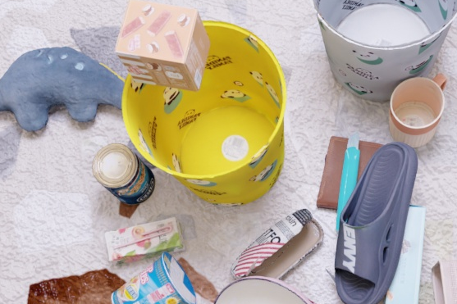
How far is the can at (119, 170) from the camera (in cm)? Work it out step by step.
Edge pixels: (98, 151), (149, 197)
Physical size parallel to the image plane ≈ 11.3 cm
Size in the image = √((149 − 98)² + (197 − 151)²) = 69 px
Focal length ≈ 750 px
Depth = focal length × physical size / size in the image = 750 × 11.3 / 69 = 122.8 cm
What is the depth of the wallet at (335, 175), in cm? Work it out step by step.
Edge pixels: (348, 138), (331, 210)
Physical size parallel to the image plane ≈ 12.1 cm
Size in the image = √((348 − 331)² + (210 − 138)²) = 74 px
Depth = focal length × physical size / size in the image = 750 × 12.1 / 74 = 122.6 cm
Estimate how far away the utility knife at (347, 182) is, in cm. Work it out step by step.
Edge pixels: (350, 136), (338, 229)
Physical size parallel to the image plane ≈ 15.1 cm
Size in the image = √((350 − 338)² + (229 − 136)²) = 94 px
Depth = focal length × physical size / size in the image = 750 × 15.1 / 94 = 120.5 cm
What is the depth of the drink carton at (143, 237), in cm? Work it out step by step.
Edge pixels: (106, 248), (181, 232)
Physical size parallel to the image plane ≈ 12.6 cm
Size in the image = √((181 − 106)² + (248 − 232)²) = 77 px
Depth = focal length × physical size / size in the image = 750 × 12.6 / 77 = 122.7 cm
